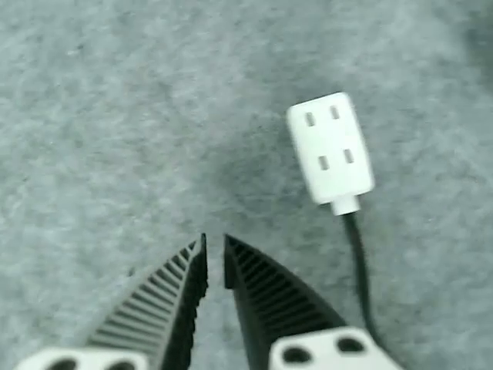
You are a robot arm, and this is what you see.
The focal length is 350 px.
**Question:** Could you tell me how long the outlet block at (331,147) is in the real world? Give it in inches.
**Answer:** 1.7

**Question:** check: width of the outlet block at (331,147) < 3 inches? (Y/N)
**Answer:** Y.

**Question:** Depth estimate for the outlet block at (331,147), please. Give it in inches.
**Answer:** 5.9

